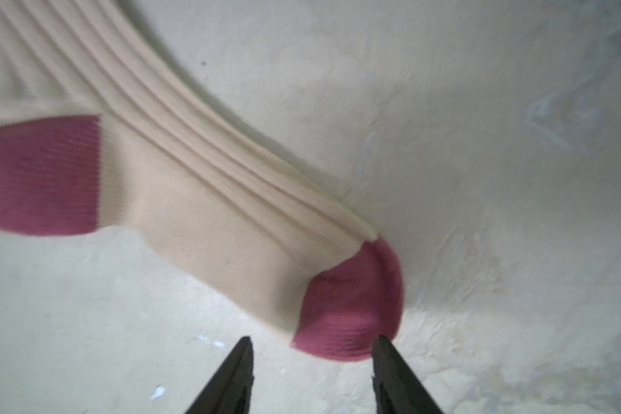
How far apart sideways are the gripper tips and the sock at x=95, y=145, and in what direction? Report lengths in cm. left: 9.7cm
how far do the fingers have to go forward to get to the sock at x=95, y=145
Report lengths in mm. approximately 49mm
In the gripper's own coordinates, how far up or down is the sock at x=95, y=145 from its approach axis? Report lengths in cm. up: 6.2cm
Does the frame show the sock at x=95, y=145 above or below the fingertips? above
